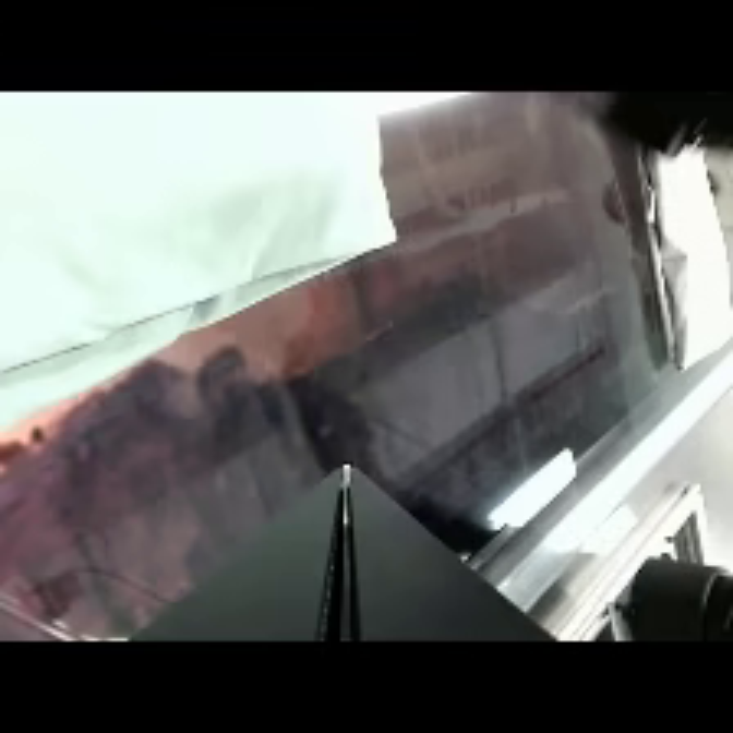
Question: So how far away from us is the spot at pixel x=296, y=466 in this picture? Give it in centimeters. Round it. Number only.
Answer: 53

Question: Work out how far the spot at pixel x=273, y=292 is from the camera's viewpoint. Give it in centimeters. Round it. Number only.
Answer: 50

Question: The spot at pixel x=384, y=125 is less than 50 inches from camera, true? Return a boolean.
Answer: true

